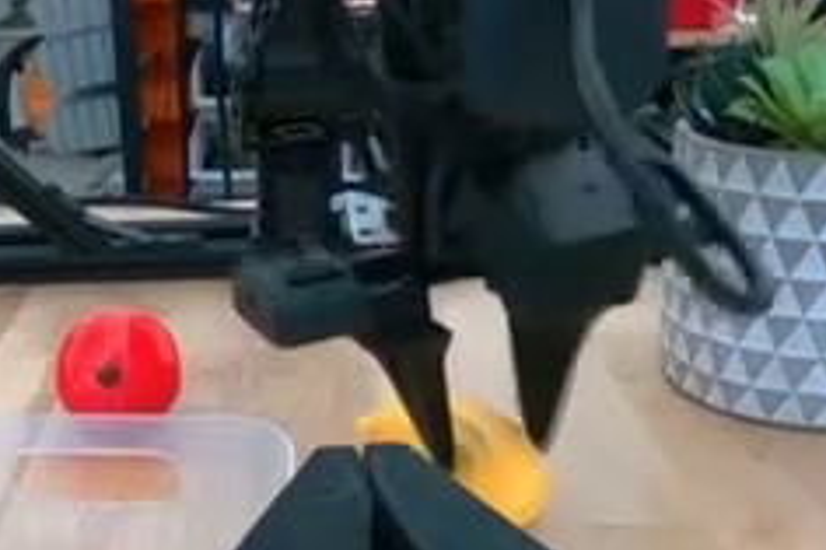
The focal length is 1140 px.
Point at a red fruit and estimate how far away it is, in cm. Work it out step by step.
Pixel: (120, 348)
Edges: (57, 360), (180, 360)
Span in the image = 180 - 57 = 123 px
Actual span: about 5.7 cm
Depth = focal length * actual span / span in the image = 1140 * 5.7 / 123 = 52.8 cm
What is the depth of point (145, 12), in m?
2.62
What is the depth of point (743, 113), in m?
0.50
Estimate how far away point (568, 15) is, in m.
0.31
